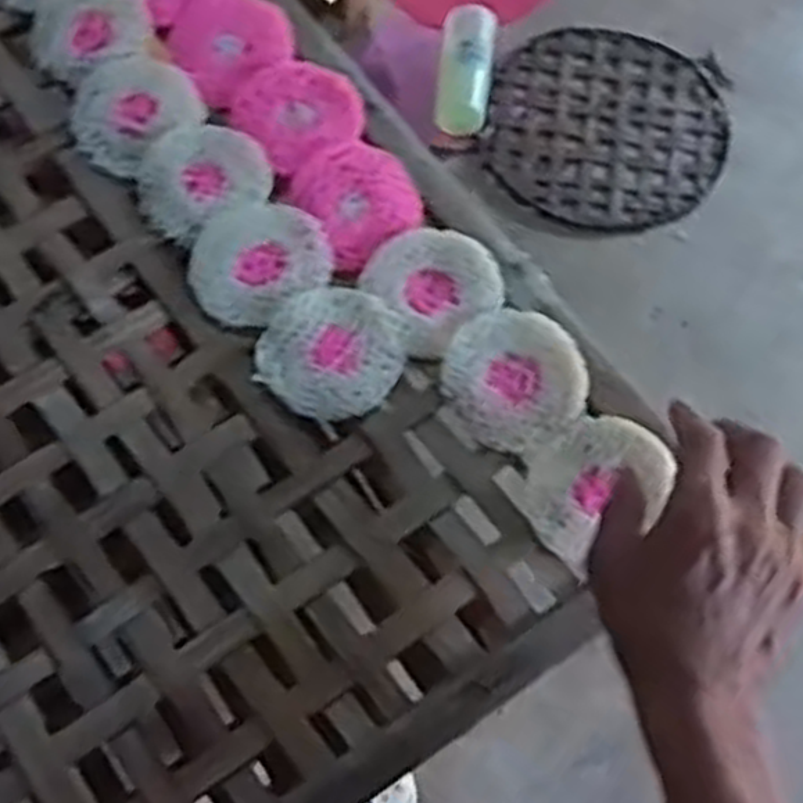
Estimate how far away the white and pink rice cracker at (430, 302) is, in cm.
62.0
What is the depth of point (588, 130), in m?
1.770
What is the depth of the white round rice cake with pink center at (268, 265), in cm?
62.9
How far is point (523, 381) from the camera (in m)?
0.601
